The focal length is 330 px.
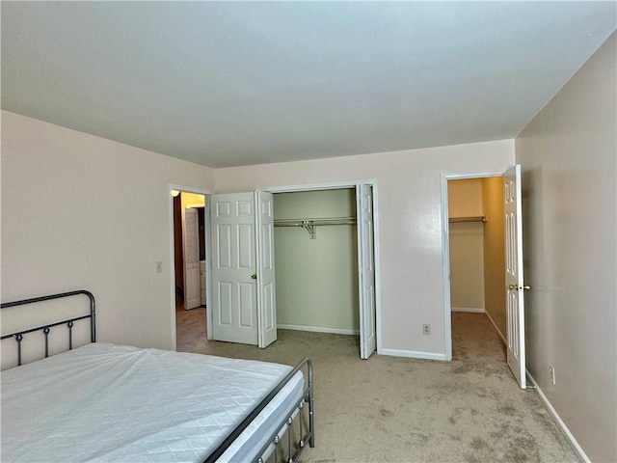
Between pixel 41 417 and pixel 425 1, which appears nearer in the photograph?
pixel 425 1

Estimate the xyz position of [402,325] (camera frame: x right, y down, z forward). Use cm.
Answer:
(112, 112, 399)

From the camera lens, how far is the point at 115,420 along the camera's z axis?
161cm

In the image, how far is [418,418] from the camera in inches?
104

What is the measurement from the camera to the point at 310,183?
4375mm

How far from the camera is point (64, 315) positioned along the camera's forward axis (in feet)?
8.98

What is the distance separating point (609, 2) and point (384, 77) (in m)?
1.03

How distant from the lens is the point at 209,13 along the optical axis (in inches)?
55.0

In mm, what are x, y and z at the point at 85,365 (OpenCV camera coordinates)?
(-1533, 917, 2291)

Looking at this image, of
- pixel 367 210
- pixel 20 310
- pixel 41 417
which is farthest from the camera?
pixel 367 210

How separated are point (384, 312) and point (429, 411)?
4.66ft

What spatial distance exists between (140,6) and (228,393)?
73.8 inches

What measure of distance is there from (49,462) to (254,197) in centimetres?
340

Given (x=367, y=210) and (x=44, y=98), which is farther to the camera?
(x=367, y=210)

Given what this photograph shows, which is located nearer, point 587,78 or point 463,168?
point 587,78

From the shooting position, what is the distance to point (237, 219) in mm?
4555

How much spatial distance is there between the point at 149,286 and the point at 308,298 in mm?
2399

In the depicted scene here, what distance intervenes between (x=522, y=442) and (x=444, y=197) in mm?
2385

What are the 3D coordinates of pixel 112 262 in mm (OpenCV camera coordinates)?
(-1880, 300, 3195)

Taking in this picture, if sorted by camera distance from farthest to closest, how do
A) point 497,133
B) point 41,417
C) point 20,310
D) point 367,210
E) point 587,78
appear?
point 367,210 > point 497,133 > point 20,310 > point 587,78 > point 41,417

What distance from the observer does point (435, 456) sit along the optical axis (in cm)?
219

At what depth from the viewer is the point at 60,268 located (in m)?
2.72

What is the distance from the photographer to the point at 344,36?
1.59m
